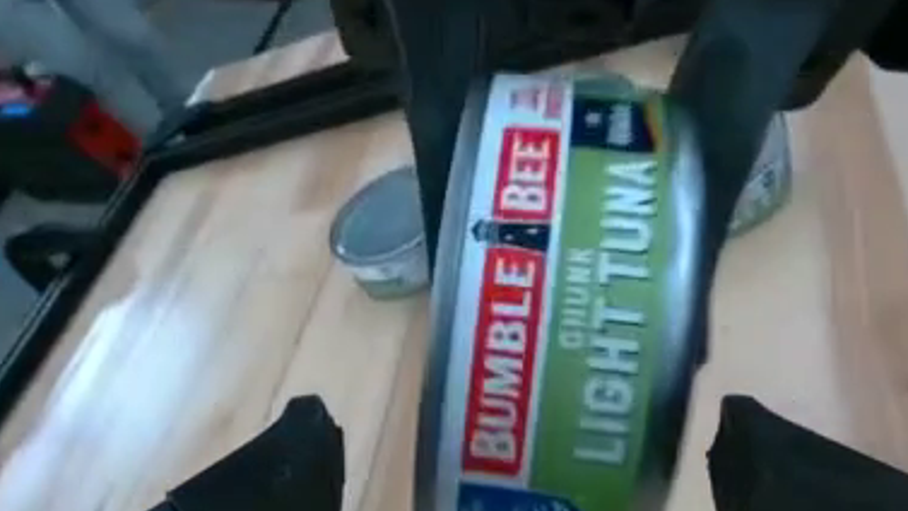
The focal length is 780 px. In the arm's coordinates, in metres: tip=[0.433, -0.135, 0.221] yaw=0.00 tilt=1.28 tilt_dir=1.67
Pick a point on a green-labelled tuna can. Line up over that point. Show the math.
Green-labelled tuna can: at (564, 333)
Going straight down, the gripper lands at: (524, 439)
Error right in the picture: about 0.010 m
Error up in the picture: about 0.006 m
Picture right, in the arm's axes = (cos(yaw), sin(yaw)) = (cos(0.00), sin(0.00)) = (1.000, 0.000)
Picture up, in the arm's axes = (-sin(yaw), cos(yaw)) = (0.000, 1.000)
Move = error right * picture right + error up * picture up = 0.010 * (1.000, 0.000) + 0.006 * (0.000, 1.000) = (0.010, 0.006) m
Target = tip + move = (0.433, -0.135) + (0.010, 0.006) = (0.443, -0.129) m
Length of the move = sqrt(0.010^2 + 0.006^2) = 0.012 m
Lined up before the move (within 0.02 m)? 0.012 < 0.02, so yes
